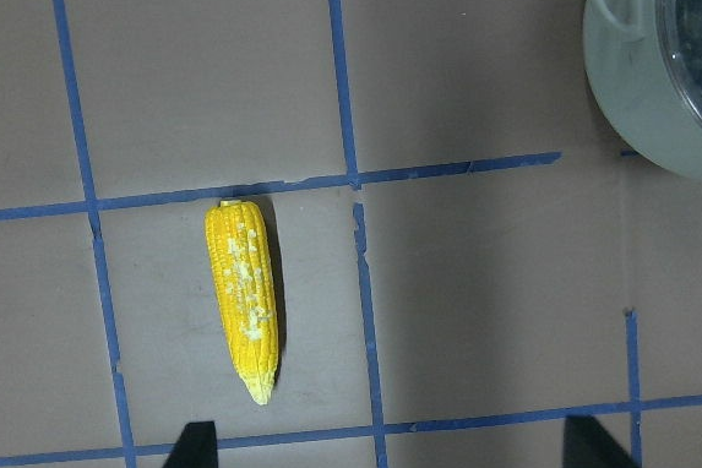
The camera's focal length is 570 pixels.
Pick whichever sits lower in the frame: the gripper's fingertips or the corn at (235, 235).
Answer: the gripper's fingertips
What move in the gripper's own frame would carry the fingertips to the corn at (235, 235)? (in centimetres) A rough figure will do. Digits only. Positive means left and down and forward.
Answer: 10, -2, 31
